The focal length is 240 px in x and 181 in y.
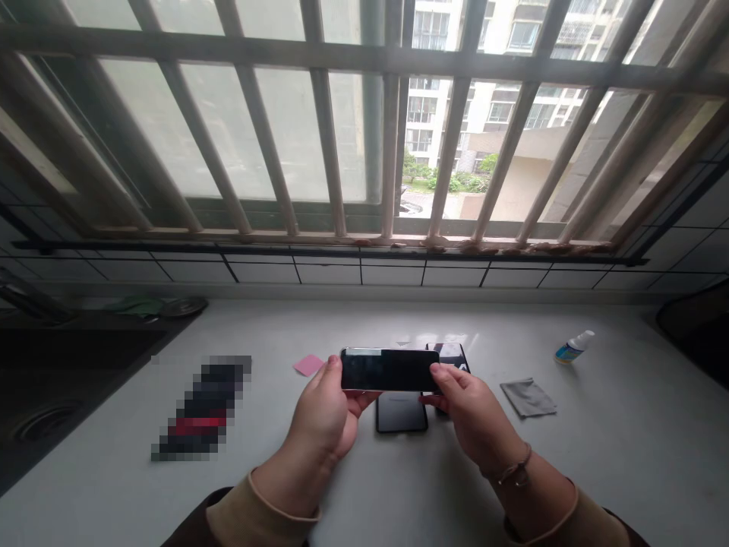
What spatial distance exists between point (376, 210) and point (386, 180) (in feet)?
0.24

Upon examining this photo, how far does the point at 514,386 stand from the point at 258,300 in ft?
2.00

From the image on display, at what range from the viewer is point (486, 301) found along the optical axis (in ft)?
1.90

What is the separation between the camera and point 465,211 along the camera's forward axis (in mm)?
5404

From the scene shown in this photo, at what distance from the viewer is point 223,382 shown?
431mm

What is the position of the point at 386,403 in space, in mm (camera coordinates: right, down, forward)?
(36, 278, 387)

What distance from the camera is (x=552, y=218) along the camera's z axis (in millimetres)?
687

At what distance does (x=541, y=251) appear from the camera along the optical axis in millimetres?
498

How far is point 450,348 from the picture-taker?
471mm

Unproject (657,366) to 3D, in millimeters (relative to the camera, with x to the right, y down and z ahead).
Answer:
(590, 251, 410)

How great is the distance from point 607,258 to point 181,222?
95.9 cm

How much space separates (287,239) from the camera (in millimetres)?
557

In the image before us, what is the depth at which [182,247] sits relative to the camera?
59.0 centimetres

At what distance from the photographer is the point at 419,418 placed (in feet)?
1.18

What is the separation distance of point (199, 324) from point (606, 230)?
99.7 centimetres

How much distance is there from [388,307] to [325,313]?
15.9 centimetres

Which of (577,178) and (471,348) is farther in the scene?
(577,178)

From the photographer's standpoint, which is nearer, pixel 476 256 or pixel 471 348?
pixel 471 348

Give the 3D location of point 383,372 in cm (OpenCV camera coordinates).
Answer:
(5.0, 33.3, 61.3)

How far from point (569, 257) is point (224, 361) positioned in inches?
29.31
